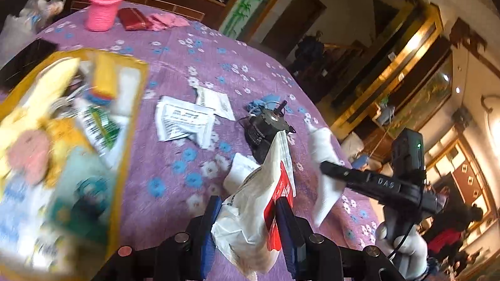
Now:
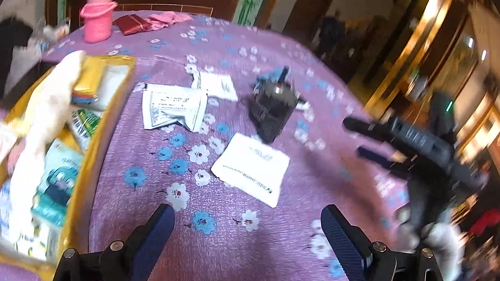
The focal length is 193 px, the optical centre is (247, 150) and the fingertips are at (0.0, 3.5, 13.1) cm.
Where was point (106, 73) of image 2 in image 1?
[121, 75]
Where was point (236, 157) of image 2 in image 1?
[241, 175]
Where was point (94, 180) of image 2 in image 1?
[120, 190]
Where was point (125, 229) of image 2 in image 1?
[153, 238]
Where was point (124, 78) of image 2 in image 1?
[139, 84]
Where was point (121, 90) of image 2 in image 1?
[137, 96]
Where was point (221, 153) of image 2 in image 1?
[228, 170]
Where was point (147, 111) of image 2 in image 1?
[160, 122]
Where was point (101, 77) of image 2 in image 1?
[117, 79]
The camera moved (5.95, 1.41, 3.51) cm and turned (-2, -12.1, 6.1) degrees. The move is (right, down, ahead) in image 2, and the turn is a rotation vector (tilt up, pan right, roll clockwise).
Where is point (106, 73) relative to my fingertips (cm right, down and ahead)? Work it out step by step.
In image 1: (121, 75)
Lens distortion: too large to triangulate
Estimated depth ~ 19.9 cm
Right of the camera ~ -19.7 cm
Down from the camera ~ -10.8 cm
Offset = (right, down, depth) - fingertips = (-19.7, -10.8, 19.9) - (0.0, 3.5, 13.1) = (-19.7, -14.3, 6.8) cm
Would closing now pinch that exact spot? no
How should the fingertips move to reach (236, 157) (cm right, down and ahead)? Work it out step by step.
In image 1: (241, 175)
Lens distortion: small
Corrected for the turn = (241, 175) rotated by (2, 12.1, -6.1) degrees = (284, 167)
Disparity in x = 284 - 236 = 48 px
Pixels from centre = 284 - 247 = 37 px
Depth = (focal length * move right - pixels from centre * move ahead) / disparity = (193 * 5.95 - 37 * 3.51) / 48 = (1148.35 - 129.87) / 48 = 1018.48 / 48 = 21.2 cm
Right of the camera = (x - centre x) * depth / focal length = (236 - 247) * 21.2 / 193 = -1.2 cm
Down from the camera = (y - centre y) * depth / focal length = (157 - 150) * 21.2 / 193 = 0.8 cm
Offset = (right, down, depth) - fingertips = (-1.2, 0.8, 21.2) - (0.0, 3.5, 13.1) = (-1.2, -2.7, 8.1) cm
Would closing now pinch that exact spot? no
